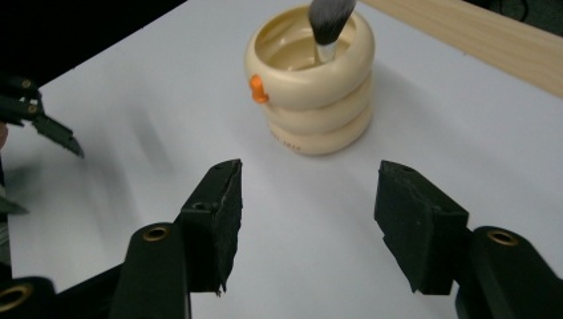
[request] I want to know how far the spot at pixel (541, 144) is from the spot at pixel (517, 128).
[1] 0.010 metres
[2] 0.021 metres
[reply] 2
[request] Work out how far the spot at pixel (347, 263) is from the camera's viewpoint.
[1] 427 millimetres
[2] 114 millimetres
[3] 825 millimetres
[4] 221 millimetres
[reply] 4
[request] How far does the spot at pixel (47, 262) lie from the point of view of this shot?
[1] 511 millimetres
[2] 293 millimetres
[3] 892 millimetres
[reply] 2
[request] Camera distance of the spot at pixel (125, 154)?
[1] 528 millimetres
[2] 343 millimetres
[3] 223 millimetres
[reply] 2
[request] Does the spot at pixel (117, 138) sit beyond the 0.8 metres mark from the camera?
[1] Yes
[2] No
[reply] 2
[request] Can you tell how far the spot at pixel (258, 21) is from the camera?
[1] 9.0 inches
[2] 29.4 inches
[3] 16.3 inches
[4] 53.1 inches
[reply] 3
